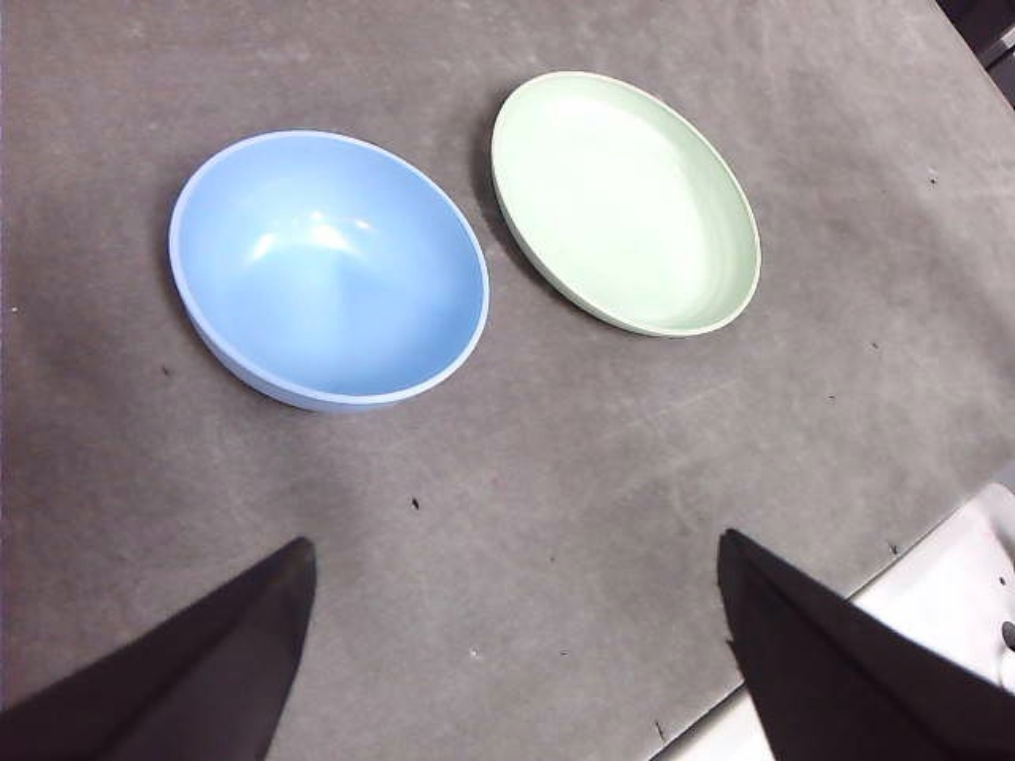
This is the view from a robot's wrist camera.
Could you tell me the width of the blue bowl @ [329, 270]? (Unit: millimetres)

140 millimetres

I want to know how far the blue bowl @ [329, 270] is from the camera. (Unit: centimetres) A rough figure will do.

36 centimetres

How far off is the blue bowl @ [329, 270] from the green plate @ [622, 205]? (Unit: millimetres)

219 millimetres

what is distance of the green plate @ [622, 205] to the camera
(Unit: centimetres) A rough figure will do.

49 centimetres

